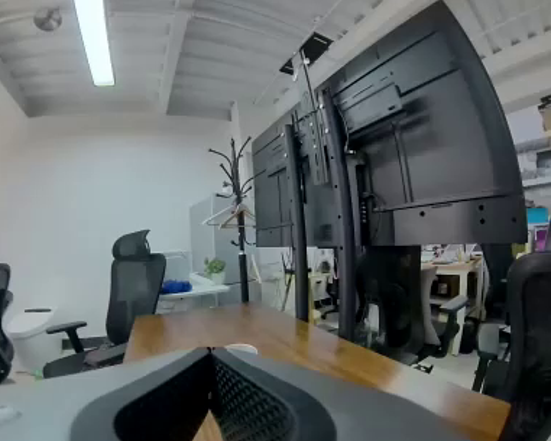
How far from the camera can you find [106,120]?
6.774 feet

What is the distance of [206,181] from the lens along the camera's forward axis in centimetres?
259.4

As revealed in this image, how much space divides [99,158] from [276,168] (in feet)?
7.543

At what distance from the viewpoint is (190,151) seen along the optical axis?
2.563 metres

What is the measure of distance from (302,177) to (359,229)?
0.323m

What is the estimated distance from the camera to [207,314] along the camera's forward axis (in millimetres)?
860

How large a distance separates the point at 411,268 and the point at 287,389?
1089mm

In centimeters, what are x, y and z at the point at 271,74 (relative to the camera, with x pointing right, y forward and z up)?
(2.4, 241.2, 171.4)

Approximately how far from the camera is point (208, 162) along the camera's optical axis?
8.722 ft

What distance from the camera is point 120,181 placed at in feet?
6.795

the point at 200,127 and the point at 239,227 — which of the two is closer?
the point at 239,227

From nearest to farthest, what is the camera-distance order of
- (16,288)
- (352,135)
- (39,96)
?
(352,135) < (16,288) < (39,96)

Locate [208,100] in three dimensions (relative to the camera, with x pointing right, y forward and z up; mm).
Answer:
(-792, 2637, 1599)

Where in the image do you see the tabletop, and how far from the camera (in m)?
(362, 353), 0.503 m

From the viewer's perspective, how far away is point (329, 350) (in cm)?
53.2

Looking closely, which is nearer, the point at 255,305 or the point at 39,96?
the point at 255,305

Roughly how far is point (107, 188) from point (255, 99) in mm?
2188

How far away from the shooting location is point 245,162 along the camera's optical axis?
8.576 feet
